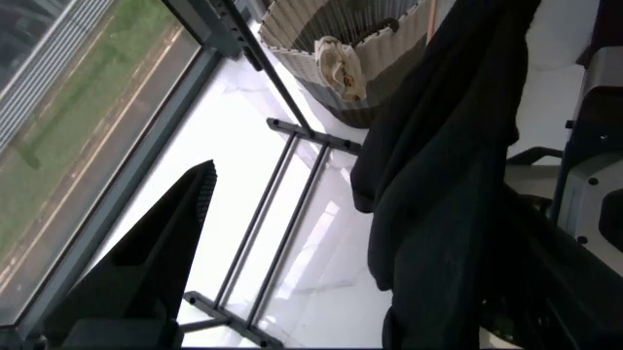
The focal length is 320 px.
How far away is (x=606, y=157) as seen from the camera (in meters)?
0.316

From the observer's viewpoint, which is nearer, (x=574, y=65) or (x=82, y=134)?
(x=574, y=65)

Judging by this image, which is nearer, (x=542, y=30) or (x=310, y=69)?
(x=310, y=69)

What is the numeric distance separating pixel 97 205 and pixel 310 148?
0.946 m

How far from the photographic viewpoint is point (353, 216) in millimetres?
1084

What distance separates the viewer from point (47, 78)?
1051mm

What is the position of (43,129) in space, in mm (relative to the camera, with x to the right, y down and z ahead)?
(-918, -164, 1101)

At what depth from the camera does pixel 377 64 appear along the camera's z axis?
82.8 cm

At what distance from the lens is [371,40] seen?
2.426 ft

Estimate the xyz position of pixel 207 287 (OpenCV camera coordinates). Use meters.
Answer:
(-0.359, 0.403, 1.151)

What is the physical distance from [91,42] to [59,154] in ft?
1.397

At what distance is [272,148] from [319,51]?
0.593 m

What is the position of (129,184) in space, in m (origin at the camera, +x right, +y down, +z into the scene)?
(-0.758, 0.032, 1.358)

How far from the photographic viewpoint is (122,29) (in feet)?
3.892

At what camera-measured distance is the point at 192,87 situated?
1433mm

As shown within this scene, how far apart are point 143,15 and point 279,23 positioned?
0.658m

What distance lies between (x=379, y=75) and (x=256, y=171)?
0.607 metres

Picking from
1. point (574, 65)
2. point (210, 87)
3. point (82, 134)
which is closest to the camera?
point (574, 65)

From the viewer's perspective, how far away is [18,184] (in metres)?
1.102

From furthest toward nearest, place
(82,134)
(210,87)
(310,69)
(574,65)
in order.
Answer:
1. (210,87)
2. (82,134)
3. (574,65)
4. (310,69)

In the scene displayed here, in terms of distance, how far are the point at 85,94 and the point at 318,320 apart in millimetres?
1157

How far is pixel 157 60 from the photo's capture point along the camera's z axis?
1.347m
